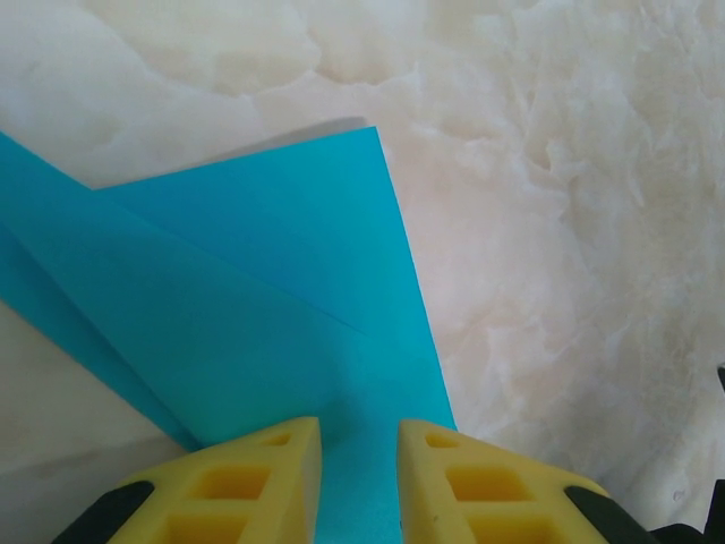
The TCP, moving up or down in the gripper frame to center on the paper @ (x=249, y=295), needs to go 3.1cm up.
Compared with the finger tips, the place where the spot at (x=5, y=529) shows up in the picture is lower.
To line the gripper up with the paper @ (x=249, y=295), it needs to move 2.1cm left.
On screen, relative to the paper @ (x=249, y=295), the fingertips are lower.
